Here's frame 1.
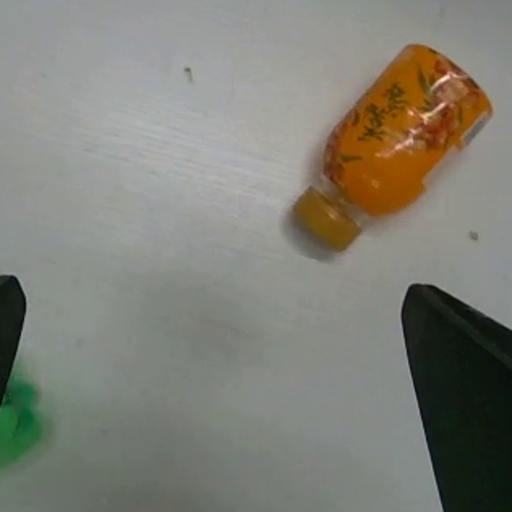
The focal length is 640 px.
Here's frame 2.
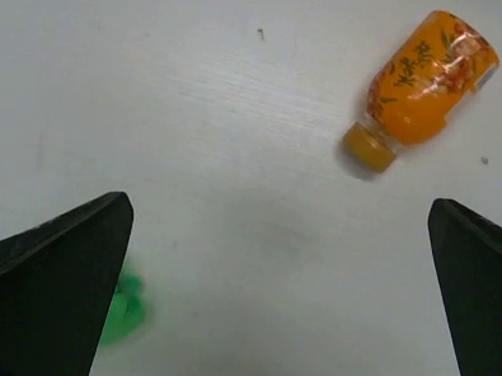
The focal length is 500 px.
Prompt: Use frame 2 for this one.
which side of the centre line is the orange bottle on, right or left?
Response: right

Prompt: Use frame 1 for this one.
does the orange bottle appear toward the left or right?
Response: right

